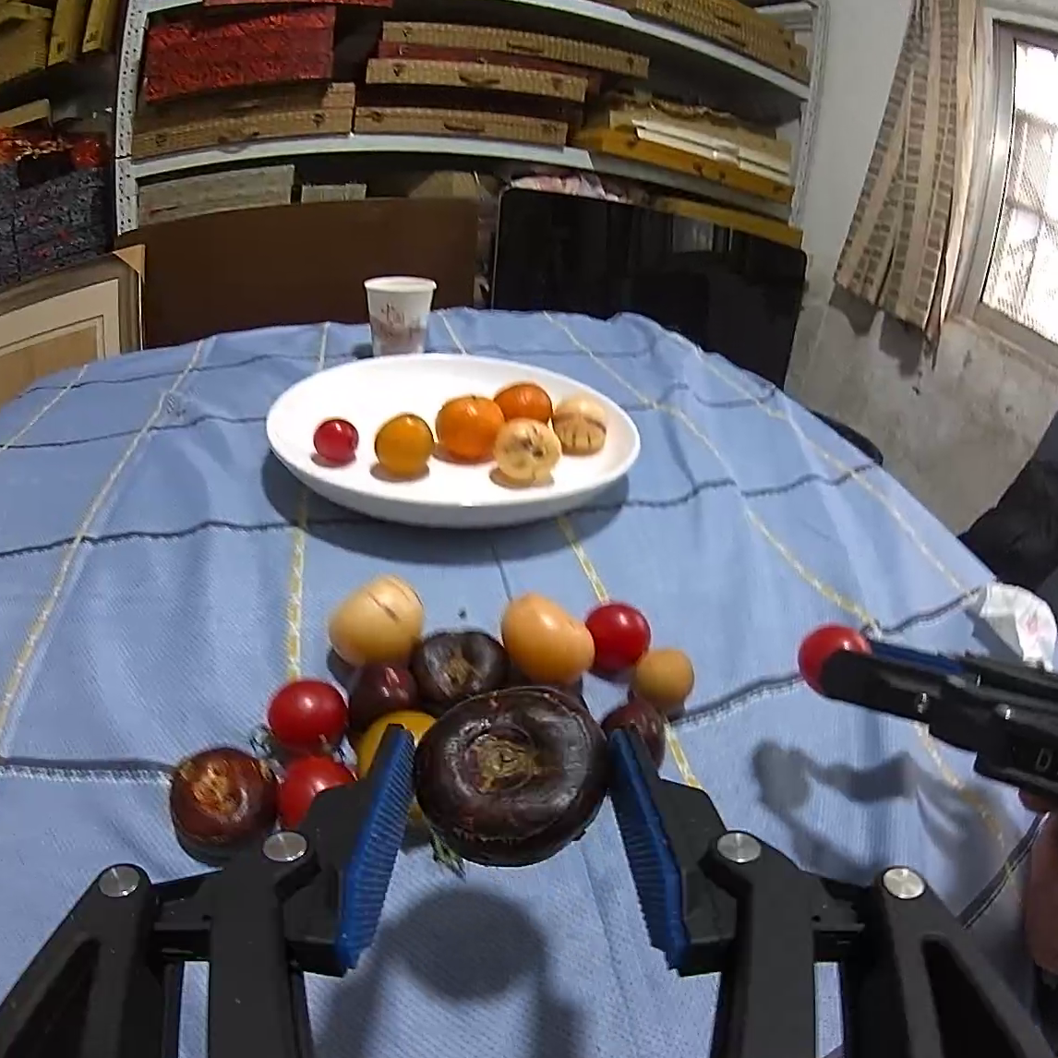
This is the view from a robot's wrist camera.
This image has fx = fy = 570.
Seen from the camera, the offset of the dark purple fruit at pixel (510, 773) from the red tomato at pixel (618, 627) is 4.8 centimeters left, 2.3 centimeters down and 13.6 centimeters back.
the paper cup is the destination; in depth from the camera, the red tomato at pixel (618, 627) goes farther
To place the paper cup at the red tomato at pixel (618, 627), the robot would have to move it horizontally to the right in the image.
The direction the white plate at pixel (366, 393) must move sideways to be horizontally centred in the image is right.
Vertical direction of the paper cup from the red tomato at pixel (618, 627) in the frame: up
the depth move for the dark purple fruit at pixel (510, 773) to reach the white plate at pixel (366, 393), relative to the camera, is farther
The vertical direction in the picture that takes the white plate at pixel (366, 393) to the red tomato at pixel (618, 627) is down.
